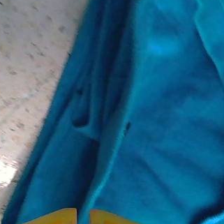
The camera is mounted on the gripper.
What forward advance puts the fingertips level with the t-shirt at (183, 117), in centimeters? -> 8.7 centimeters ahead.
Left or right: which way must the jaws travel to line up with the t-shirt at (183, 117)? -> Right!
